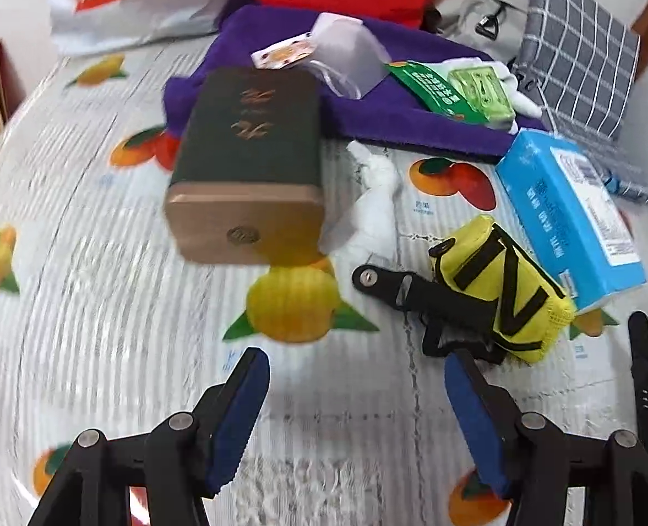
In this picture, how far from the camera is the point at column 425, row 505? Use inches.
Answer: 5.7
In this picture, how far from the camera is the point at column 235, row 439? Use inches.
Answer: 3.2
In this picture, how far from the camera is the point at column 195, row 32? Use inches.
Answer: 12.5
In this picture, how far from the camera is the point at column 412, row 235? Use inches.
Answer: 9.1
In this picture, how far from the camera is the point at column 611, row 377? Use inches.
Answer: 7.7
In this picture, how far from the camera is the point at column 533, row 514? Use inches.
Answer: 1.6
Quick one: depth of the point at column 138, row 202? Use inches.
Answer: 8.2
